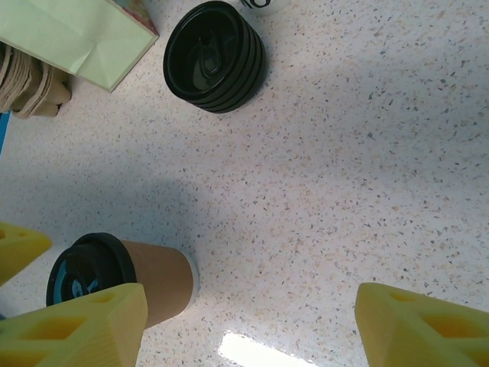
Q1. To slide the bag at 94,40 to the horizontal centre of the photo, which way should it move, right or left?
A) left
B) right
A1. B) right

Q2. To make more packing room between the gripper and the cup, which direction should the cup be pushed, as seen from the camera, right or left?
A) right
B) left
A2. B) left

